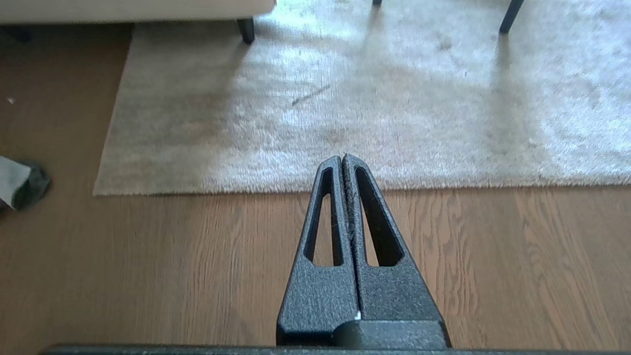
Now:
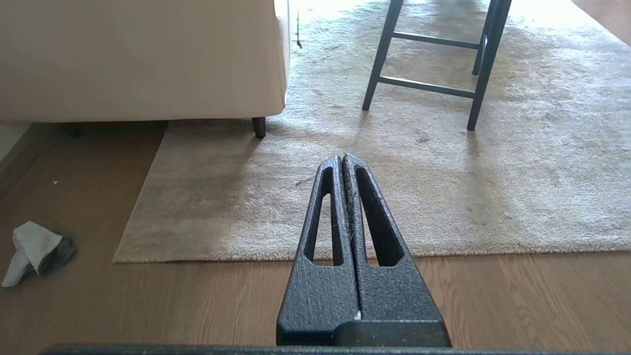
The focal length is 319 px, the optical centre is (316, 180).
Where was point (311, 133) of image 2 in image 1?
[310, 37]
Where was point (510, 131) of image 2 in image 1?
[551, 35]
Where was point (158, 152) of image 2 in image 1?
[127, 62]
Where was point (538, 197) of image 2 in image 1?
[570, 121]
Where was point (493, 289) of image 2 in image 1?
[504, 225]
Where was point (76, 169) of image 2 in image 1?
[32, 83]
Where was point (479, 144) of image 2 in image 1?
[512, 53]
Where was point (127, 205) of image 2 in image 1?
[100, 129]
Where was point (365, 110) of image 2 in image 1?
[376, 5]
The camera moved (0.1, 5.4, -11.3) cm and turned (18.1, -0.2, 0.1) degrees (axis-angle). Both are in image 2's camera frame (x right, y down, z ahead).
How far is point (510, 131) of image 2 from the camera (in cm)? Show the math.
Match in image 1: (551, 35)
Lens distortion: small
Corrected for the turn = (551, 35) rotated by (-18.1, 0.2, -0.1) degrees = (533, 144)
Shift in x = 533 − 510 = 23 px
Pixels from centre = 533 − 316 = 217 px
Depth = (focal length × move right − pixels from centre × move ahead) ÷ shift = (319 × 0.1 − 217 × (-11.3)) ÷ 23 = (31.9 − (-2452.1)) ÷ 23 = 2484 ÷ 23 = 108.0 cm
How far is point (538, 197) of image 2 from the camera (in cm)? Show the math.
Match in image 1: (570, 121)
Lens distortion: small
Corrected for the turn = (570, 121) rotated by (-18.1, 0.2, -0.1) degrees = (570, 222)
Shift in x = 570 − 538 = 32 px
Pixels from centre = 570 − 316 = 254 px
Depth = (focal length × move right − pixels from centre × move ahead) ÷ shift = (319 × 0.1 − 254 × (-11.3)) ÷ 32 = (31.9 − (-2870.2)) ÷ 32 = 2902.1 ÷ 32 = 90.7 cm
